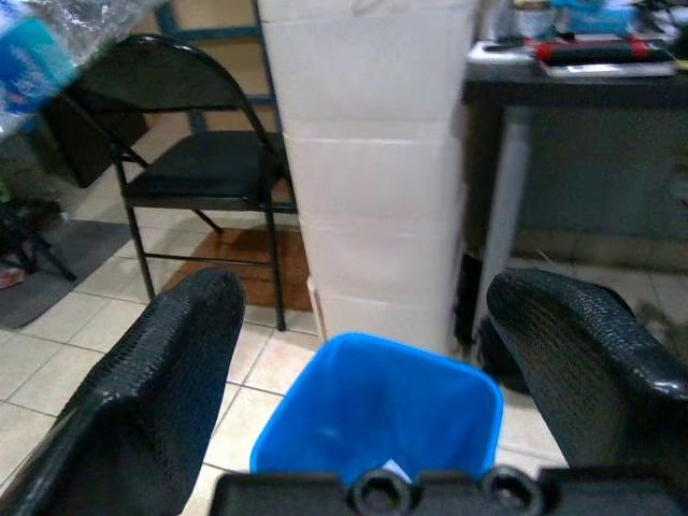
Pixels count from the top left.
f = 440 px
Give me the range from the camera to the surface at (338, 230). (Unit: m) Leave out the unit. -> 0.788
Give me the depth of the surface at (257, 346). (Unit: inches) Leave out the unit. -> 41.9
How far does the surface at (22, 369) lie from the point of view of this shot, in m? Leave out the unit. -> 1.092
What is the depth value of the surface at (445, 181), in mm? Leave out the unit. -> 668
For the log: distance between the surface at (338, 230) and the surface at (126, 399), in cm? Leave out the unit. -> 73.3
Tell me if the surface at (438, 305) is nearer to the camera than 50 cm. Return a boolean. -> False
